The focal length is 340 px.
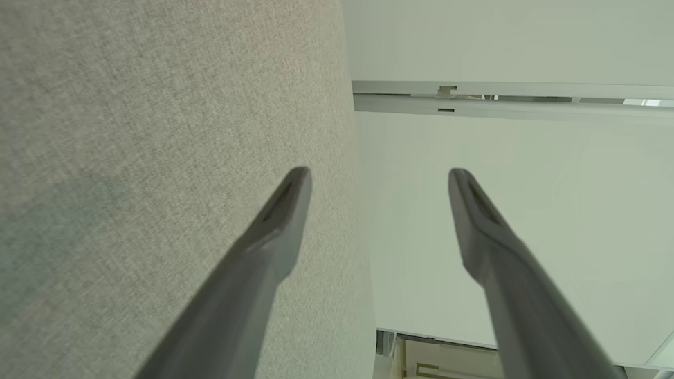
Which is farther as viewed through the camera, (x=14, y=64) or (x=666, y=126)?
(x=666, y=126)

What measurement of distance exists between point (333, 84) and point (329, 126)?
0.041 metres

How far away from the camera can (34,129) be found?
0.105 m

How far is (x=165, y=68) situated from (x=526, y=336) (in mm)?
154

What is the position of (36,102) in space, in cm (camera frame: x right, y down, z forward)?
(-9.0, -2.6, 10.4)

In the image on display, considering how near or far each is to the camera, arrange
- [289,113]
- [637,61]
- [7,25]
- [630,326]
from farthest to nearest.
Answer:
[630,326]
[637,61]
[289,113]
[7,25]

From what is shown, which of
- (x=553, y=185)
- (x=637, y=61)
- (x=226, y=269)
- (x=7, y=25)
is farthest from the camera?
(x=553, y=185)

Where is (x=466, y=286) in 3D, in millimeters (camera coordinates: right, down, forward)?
(393, 294, 1013)

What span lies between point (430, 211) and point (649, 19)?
0.593 meters

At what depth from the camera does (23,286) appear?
111 millimetres

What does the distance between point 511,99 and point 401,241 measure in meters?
0.498

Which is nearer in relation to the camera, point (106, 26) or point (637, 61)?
point (106, 26)

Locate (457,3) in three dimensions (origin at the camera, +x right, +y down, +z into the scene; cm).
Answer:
(21.7, -33.4, 55.9)

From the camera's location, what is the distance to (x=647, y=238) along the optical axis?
73.3 centimetres

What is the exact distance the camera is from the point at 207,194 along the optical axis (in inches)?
6.83

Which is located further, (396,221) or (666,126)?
(396,221)

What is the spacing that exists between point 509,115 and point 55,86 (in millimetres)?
721

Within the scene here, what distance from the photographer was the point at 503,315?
6.9 centimetres

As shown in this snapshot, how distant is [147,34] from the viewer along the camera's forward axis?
0.132 metres

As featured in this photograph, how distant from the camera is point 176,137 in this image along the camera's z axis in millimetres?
152

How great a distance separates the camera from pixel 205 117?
16.5 cm

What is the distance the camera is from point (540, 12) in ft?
1.726

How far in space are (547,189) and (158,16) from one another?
0.824 metres
